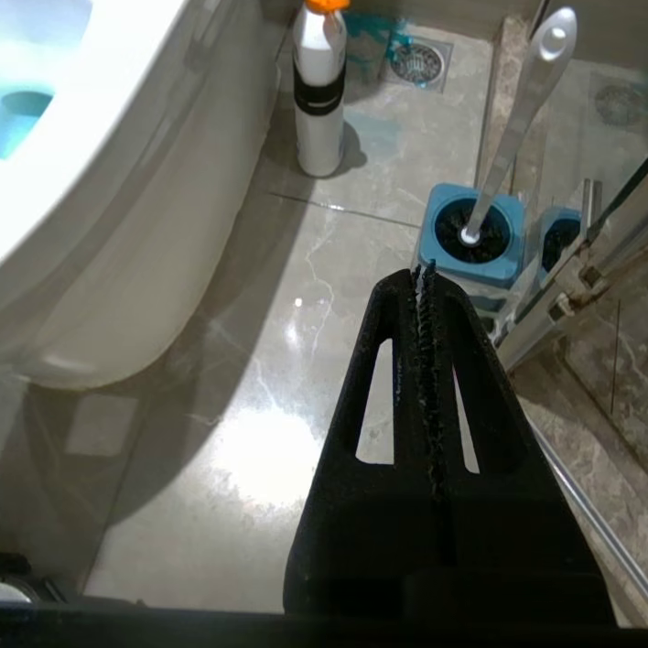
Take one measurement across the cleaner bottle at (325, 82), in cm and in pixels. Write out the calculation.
Actual span: about 5.5 cm
Edge pixels: (295, 81), (343, 83)
Span in the image = sqrt((343 - 295)^2 + (83 - 81)^2) = 48 px
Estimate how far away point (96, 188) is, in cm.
36.2
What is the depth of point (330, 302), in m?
0.75
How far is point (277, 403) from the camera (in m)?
0.70
